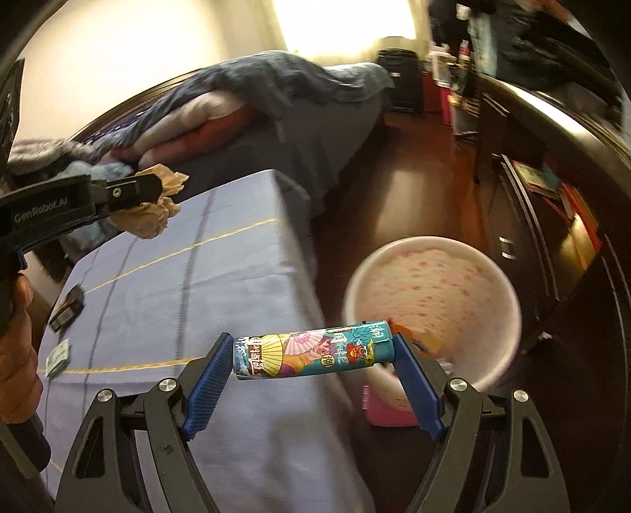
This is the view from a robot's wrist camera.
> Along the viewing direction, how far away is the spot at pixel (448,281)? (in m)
0.345
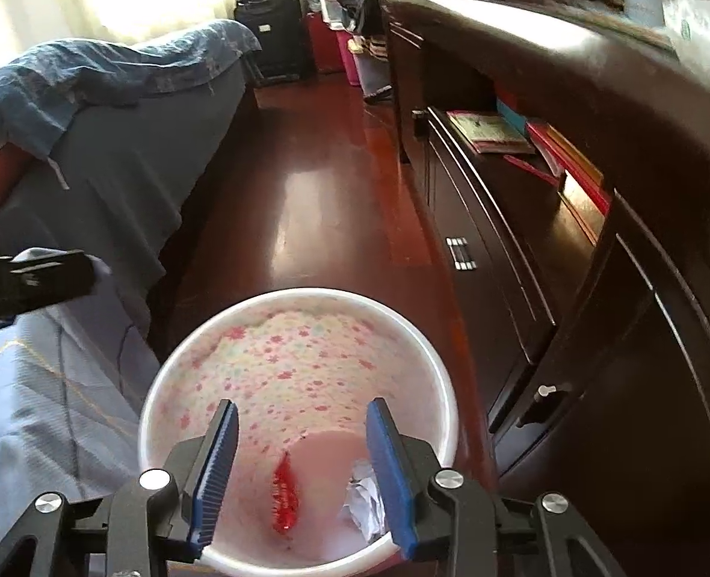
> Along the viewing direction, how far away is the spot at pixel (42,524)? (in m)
0.041
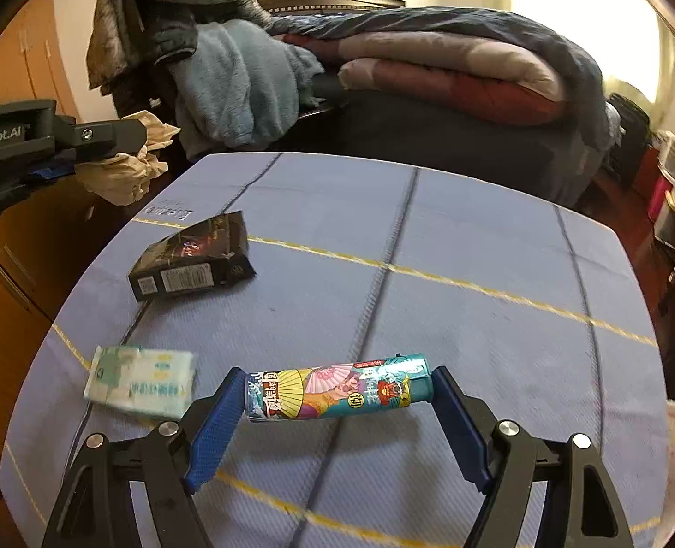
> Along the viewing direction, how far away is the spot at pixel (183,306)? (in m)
0.183
